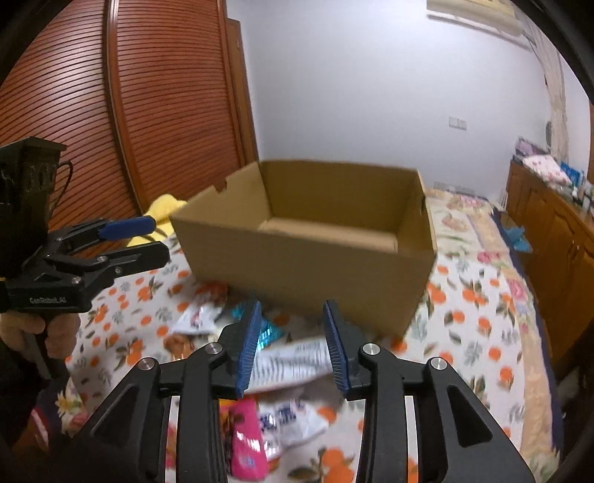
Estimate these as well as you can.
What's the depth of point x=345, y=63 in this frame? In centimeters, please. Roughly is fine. 143 centimeters
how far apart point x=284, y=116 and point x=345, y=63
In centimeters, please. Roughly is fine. 79 centimeters
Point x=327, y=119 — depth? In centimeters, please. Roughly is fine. 182 centimeters
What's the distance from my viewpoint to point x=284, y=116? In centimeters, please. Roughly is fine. 196 centimeters
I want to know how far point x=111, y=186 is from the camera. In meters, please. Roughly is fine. 0.65 meters
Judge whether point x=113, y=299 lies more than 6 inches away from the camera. yes
